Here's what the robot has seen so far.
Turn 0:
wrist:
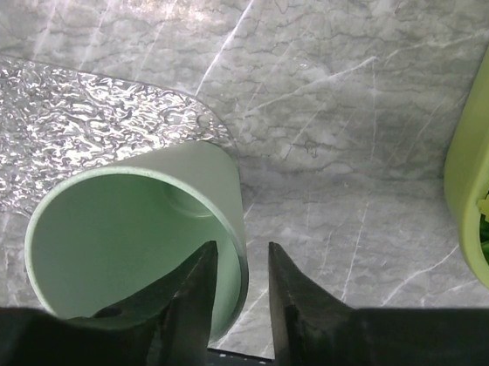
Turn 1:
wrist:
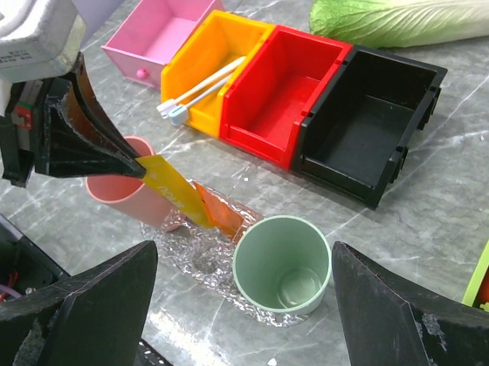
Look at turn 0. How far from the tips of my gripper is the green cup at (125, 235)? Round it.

Something like 0.08 meters.

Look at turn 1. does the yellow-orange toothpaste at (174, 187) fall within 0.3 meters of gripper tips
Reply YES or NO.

YES

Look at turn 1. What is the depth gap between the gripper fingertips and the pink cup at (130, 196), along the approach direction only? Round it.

0.16 meters ahead.

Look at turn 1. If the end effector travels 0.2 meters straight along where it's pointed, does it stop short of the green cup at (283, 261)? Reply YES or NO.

NO

